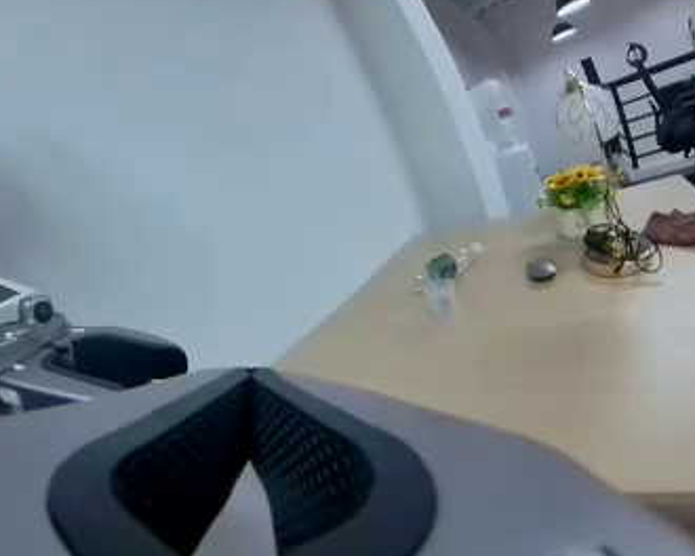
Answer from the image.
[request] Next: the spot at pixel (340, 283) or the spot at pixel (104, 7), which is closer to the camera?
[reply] spot at pixel (104, 7)
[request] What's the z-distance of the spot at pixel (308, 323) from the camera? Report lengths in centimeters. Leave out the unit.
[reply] 91.8
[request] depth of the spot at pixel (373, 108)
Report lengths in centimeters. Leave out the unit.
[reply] 130.5
